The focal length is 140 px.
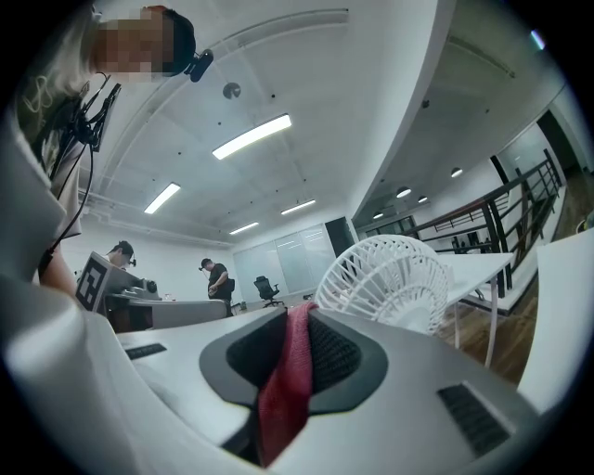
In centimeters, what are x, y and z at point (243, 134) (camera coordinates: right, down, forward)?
(-69.9, -132.9, 155.6)

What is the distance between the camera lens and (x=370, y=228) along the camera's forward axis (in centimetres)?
609.4

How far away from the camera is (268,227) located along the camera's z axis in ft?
19.09

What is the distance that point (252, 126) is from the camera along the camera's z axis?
7.173 feet

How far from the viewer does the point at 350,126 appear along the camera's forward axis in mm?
2246

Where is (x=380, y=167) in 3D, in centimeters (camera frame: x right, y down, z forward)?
(145.8, -115.7, 204.1)

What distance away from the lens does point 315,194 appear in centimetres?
544.7

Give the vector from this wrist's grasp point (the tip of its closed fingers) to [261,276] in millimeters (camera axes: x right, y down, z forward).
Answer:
(-1154, 1357, 4341)

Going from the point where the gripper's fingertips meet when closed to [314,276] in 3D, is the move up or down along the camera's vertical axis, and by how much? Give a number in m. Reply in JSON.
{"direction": "down", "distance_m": 1.499}

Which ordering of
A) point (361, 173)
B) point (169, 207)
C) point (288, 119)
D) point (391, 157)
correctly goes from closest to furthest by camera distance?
point (288, 119) → point (391, 157) → point (361, 173) → point (169, 207)

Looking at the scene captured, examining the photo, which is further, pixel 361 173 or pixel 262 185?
pixel 262 185

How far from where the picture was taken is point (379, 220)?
6.04 m

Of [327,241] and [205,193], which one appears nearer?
[205,193]

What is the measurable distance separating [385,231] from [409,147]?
3880 mm

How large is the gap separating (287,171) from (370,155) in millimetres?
2352

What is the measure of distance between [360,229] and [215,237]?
6.54 meters

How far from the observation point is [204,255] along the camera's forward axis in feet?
15.77

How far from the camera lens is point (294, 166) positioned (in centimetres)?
368.7

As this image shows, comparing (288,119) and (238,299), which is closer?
(288,119)

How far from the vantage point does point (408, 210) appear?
5.61m

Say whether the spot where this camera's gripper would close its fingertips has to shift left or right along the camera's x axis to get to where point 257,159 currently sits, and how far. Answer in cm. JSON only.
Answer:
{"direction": "left", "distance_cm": 92.2}

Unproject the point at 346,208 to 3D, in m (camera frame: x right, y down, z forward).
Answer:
(1.938, -1.014, 5.123)

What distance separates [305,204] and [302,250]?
1813mm

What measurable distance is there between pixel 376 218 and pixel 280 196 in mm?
4554

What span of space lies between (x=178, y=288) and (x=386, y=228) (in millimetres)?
8632

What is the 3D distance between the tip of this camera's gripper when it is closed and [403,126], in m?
2.15

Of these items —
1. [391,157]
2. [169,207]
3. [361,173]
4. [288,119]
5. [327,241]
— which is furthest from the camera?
[327,241]
